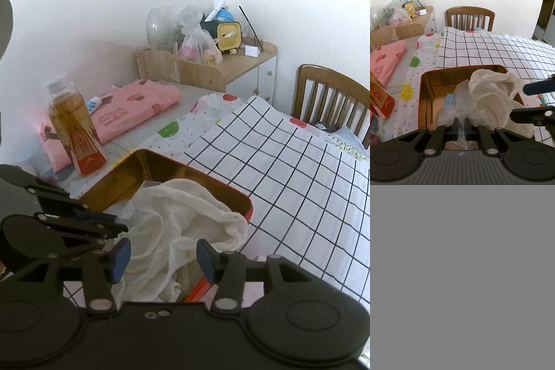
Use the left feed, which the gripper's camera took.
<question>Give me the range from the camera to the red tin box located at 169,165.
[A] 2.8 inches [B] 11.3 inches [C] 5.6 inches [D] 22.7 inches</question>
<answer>B</answer>
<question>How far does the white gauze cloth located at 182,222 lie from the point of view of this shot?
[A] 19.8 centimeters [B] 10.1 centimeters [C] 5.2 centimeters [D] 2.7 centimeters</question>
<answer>A</answer>
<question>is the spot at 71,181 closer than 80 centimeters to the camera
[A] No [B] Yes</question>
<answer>B</answer>
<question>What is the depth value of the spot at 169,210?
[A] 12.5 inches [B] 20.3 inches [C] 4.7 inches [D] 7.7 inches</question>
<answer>D</answer>
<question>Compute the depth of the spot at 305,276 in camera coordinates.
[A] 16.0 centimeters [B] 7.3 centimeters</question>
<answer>B</answer>
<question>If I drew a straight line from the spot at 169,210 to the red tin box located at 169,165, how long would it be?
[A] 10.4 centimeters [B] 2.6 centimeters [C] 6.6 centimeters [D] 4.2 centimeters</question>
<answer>A</answer>
